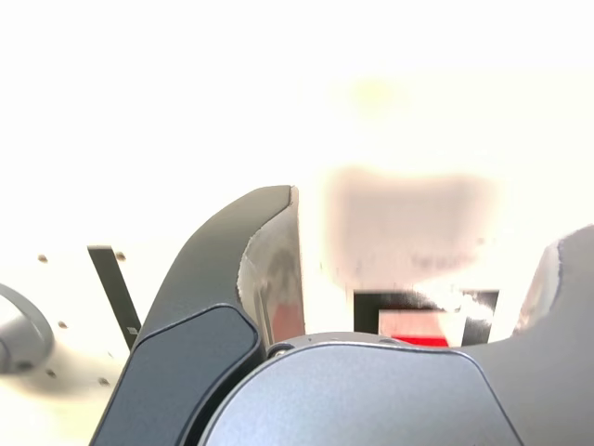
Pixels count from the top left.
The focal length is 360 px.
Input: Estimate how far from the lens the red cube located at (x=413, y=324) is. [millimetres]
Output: Its depth is about 264 millimetres.
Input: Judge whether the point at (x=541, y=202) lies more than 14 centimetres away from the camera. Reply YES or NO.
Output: YES.
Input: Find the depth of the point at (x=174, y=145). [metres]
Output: It's about 0.220 metres away.
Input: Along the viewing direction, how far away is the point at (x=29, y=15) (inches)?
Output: About 7.6 inches from the camera.
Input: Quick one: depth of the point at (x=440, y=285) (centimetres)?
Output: It's about 24.6 centimetres away.
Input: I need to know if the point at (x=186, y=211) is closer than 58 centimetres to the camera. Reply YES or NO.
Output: YES.
